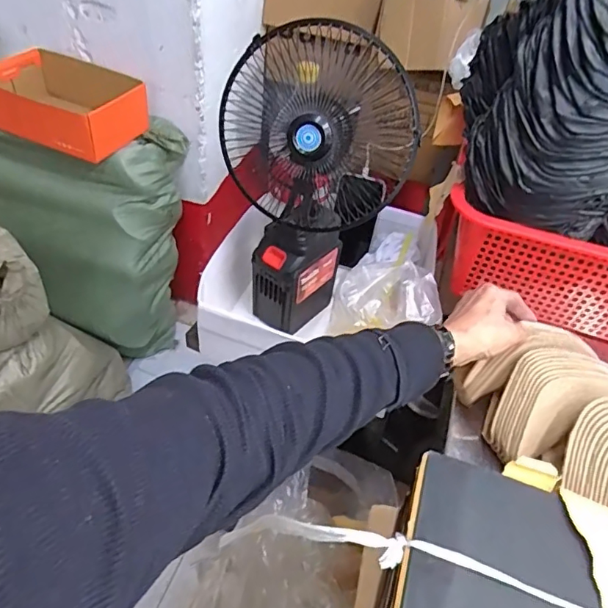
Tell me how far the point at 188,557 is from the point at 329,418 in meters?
0.91

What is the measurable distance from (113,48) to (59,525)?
1241 mm

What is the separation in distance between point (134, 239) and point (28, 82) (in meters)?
0.42

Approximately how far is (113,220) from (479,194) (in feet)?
2.88

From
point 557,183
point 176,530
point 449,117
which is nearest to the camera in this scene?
point 176,530

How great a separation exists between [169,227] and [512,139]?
0.94 m

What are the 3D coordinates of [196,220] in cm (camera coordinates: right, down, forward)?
(-29.7, -23.0, 141.8)

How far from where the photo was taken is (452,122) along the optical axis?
0.84 m

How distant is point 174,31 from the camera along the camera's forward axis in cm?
110.4

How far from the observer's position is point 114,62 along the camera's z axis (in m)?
1.20

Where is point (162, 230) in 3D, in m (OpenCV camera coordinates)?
(-0.349, -0.182, 1.269)

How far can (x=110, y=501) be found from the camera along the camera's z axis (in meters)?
0.20

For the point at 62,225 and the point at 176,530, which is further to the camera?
the point at 62,225

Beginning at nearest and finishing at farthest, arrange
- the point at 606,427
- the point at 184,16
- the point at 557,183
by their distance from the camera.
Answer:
the point at 606,427 < the point at 557,183 < the point at 184,16

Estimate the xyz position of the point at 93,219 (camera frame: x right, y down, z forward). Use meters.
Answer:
(-0.500, -0.200, 1.219)

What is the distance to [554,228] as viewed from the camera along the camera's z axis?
0.56 meters

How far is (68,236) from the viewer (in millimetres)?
1288

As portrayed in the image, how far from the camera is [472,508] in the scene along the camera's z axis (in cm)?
38.4

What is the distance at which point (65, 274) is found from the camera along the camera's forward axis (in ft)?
4.07

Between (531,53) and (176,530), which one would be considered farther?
(531,53)

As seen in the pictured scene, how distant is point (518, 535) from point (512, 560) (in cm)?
1.9

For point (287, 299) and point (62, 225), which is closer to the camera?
point (287, 299)

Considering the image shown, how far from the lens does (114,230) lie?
1194 mm
